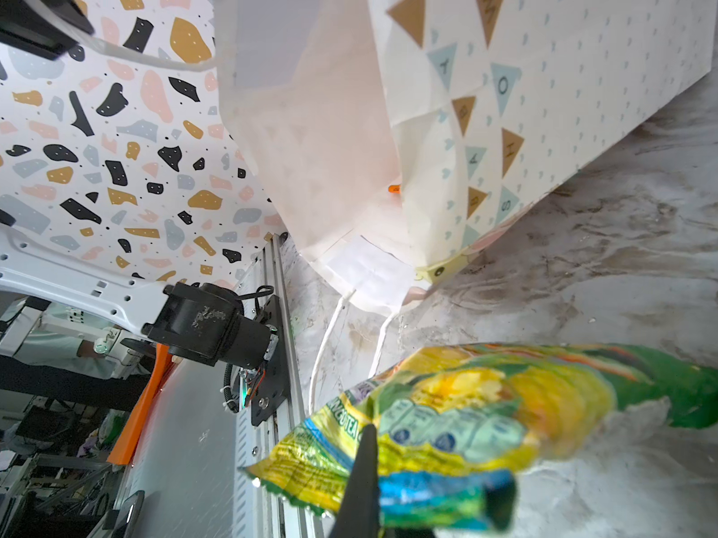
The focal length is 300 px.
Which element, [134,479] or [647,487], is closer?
[647,487]

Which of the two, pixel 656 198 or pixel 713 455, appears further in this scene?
pixel 656 198

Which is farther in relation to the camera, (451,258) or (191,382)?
(191,382)

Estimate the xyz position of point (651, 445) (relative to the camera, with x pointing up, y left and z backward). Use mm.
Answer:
(-81, -144, -137)

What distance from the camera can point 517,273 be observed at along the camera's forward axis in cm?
23.2

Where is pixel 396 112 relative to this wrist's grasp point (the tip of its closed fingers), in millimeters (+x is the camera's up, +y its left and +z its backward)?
(97, -6, -2)

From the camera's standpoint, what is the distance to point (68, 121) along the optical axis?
53.5cm

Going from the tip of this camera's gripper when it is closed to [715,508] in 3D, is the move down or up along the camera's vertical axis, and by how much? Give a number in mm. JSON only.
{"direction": "down", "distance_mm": 44}

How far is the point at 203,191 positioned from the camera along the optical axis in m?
0.64

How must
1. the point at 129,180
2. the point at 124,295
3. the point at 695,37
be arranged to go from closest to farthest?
1. the point at 695,37
2. the point at 124,295
3. the point at 129,180

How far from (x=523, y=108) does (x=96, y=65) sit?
2.196ft

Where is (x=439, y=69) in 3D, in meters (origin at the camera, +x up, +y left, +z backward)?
(0.058, -0.025, -0.092)

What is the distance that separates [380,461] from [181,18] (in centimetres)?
67.2

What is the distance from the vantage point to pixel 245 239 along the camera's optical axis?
71.0 centimetres

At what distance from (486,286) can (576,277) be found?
0.215ft

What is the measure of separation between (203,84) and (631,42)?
61.8 cm

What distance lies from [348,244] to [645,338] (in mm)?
209

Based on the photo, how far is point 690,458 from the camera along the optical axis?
0.415 feet

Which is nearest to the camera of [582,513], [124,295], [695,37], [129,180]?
[582,513]

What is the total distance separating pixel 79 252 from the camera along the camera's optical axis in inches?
24.93

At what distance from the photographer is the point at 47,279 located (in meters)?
0.35

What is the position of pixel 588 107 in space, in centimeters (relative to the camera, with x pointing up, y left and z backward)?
(7.2, -10.9, -13.4)

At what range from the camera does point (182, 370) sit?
73.7 centimetres

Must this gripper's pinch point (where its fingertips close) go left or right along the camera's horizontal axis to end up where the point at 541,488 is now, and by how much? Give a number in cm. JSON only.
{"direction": "right", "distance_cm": 9.6}

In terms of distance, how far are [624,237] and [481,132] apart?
0.519 ft

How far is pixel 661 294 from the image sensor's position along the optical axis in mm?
161

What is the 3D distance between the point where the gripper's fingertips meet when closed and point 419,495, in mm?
32
